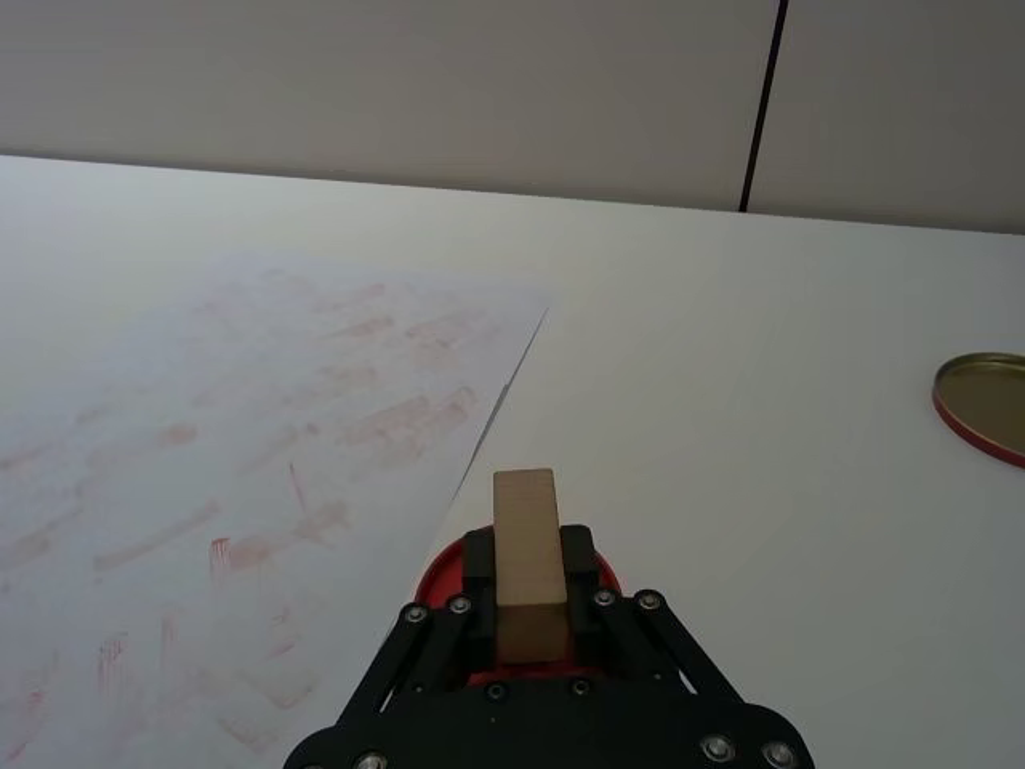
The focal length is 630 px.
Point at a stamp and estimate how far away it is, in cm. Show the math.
Position in the image: (526, 543)
Endpoints: (527, 470), (534, 662)
Apparent span = √((534 − 527)² + (662 − 470)²) = 192 px
Physical span ≈ 5.1 cm
Distance = focal length × physical span ÷ apparent span = 630 × 5.1 ÷ 192 = 16.7 cm
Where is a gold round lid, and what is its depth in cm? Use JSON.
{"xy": [985, 404], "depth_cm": 25.2}
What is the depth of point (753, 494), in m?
0.232
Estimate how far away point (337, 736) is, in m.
0.102
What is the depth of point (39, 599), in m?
0.212
